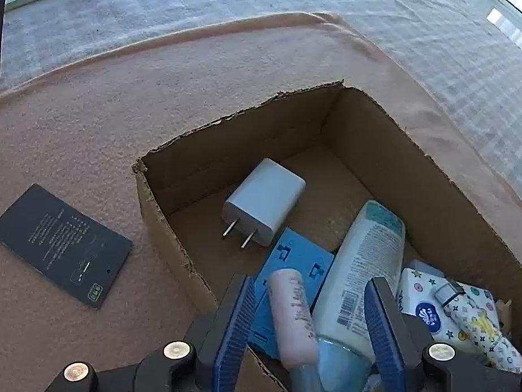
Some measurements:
(1) After turning the image 90 degrees counterclockwise, is the white charger above or below the blue cap at (344,372)?
A) below
B) above
Solution: A) below
(2) Going by the picture, should the dark card at (62,245) be shifted left or right to make it less off-centre?
A) right
B) left
Solution: A) right
(3) Would the dark card at (62,245) mostly fit inside a crop of the image's right half?
A) yes
B) no
Solution: B) no
(4) Would the blue cap at (344,372) have to shift left in the image to move horizontally toward the white charger?
A) yes
B) no
Solution: A) yes
